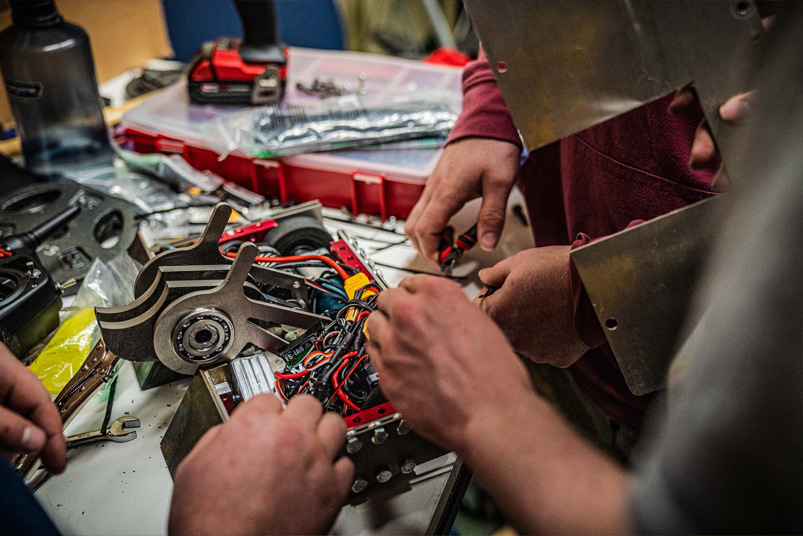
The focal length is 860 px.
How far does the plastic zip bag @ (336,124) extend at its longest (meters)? 0.310 meters
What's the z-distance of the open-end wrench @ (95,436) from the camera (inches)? 28.1 inches
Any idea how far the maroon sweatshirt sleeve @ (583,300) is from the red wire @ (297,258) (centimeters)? 27.9 centimeters
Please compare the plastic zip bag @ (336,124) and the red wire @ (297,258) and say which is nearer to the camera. The red wire
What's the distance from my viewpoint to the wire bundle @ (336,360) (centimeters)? 68.0 centimeters
